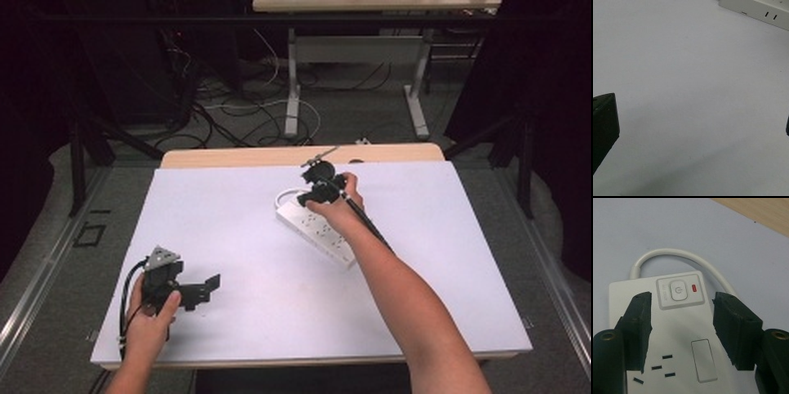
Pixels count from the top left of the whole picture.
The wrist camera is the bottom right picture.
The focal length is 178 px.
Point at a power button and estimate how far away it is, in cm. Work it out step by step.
Location: (678, 289)
Edges: (676, 279), (680, 300)
Size in the image = √((680 - 676)² + (300 - 279)²) = 21 px
Physical size ≈ 1.9 cm
Depth = focal length · physical size / size in the image = 178 · 1.9 / 21 = 16.1 cm
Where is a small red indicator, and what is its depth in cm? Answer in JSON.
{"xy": [693, 287], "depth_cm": 15.2}
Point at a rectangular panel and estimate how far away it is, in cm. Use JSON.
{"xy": [704, 360], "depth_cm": 13.1}
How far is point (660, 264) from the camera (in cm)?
19.2
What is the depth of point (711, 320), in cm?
14.3
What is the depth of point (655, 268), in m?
0.190
